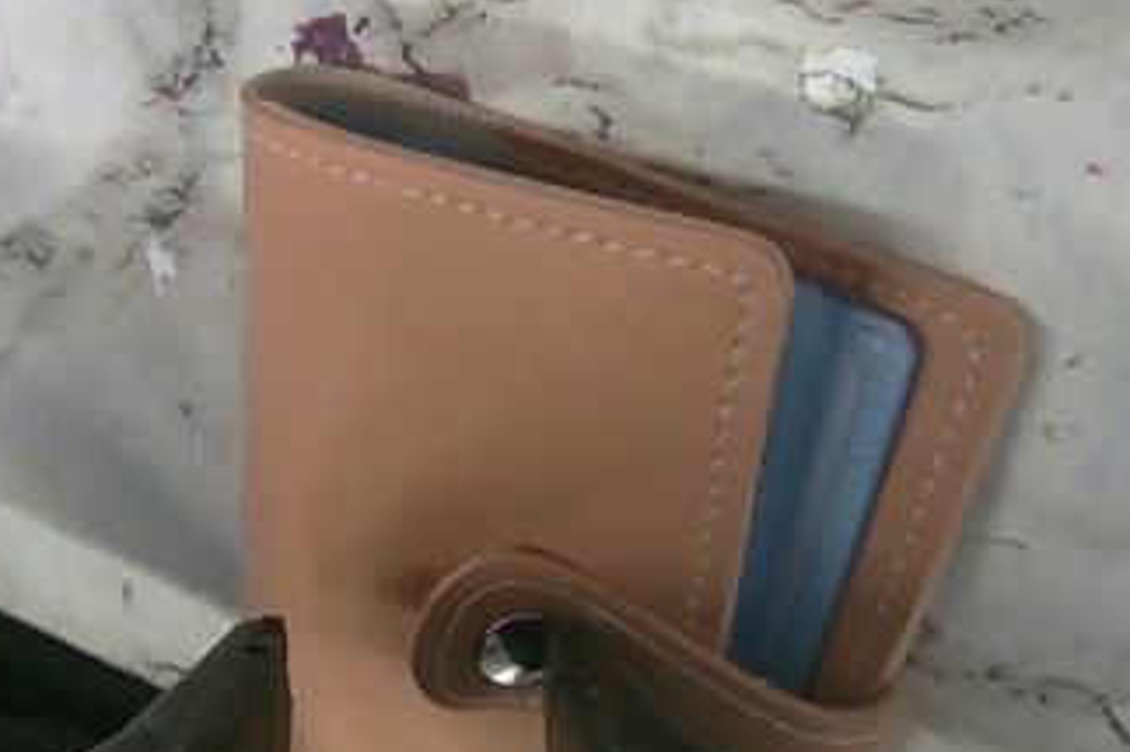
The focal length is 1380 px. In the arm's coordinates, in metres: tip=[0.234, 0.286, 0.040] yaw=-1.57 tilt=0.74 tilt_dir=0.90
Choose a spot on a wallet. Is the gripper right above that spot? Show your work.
Wallet: at (571, 386)
Where the gripper would land: (418, 652)
Error right in the image ≈ 0.015 m
Error up in the image ≈ 0.032 m
Image right, in the arm's axes = (cos(yaw), sin(yaw)) = (cos(-1.57), sin(-1.57)) = (0.001, -1.000)
Image up, in the arm's axes = (-sin(yaw), cos(yaw)) = (1.000, 0.001)
Move = error right × image right + error up × image up = 0.015 × (0.001, -1.000) + 0.032 × (1.000, 0.001) = (0.032, -0.015) m
Goal = tip + move = (0.234, 0.286) + (0.032, -0.015) = (0.266, 0.271) m
Length of the move = √(0.032² + (-0.015)²) = 0.035 m
Lined up (within 0.02 m)? 0.035 ≥ 0.02, so no
